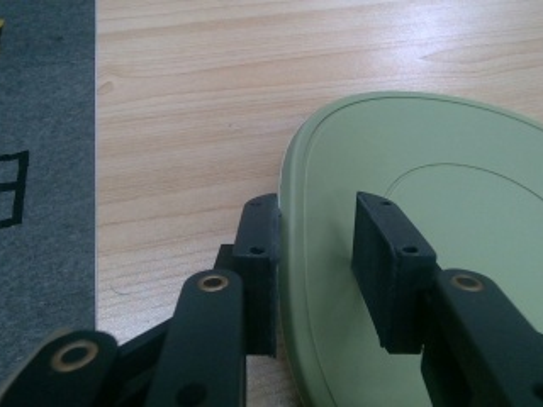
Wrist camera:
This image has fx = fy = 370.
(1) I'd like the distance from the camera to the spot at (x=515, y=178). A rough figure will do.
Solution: 6 inches
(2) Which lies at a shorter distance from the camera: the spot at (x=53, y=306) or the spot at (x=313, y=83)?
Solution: The spot at (x=313, y=83)
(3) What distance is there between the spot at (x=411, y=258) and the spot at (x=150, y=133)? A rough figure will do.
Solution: 5 inches
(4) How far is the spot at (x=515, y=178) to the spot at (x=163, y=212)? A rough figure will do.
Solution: 5 inches
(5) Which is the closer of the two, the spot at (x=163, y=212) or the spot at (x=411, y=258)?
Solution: The spot at (x=411, y=258)
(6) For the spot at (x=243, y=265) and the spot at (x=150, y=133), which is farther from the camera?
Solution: The spot at (x=150, y=133)
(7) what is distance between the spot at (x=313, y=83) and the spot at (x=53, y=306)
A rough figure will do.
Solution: 31 inches
